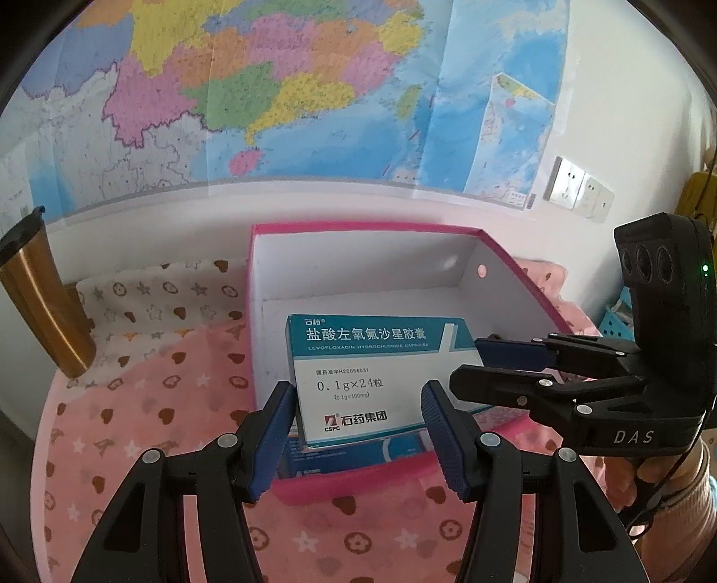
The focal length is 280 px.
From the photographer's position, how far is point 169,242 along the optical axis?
27.3 centimetres

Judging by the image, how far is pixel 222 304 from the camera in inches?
12.56

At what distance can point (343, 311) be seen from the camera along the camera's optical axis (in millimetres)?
337

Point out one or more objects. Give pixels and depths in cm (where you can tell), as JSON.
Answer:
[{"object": "pink heart-patterned cloth", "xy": [134, 426], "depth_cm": 18.6}, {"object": "open pink storage box", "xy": [359, 481]}, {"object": "gold tumbler", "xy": [41, 305]}]

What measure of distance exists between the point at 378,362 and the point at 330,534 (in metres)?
0.156

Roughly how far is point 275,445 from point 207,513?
41 mm

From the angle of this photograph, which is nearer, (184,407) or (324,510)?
(324,510)

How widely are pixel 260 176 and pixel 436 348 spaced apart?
25.2 cm

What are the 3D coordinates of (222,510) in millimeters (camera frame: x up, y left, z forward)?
(-46, 32, 47)

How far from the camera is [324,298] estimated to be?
13.63 inches

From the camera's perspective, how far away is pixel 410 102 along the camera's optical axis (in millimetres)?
233

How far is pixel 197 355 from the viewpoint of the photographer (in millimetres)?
266

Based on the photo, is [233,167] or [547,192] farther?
[547,192]

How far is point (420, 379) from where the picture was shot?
13.3cm

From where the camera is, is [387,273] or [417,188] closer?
[417,188]

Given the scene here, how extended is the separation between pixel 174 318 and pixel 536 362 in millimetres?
385

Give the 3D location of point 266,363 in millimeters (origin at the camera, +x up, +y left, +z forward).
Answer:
(-49, 95, 268)

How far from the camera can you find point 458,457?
2.74 inches
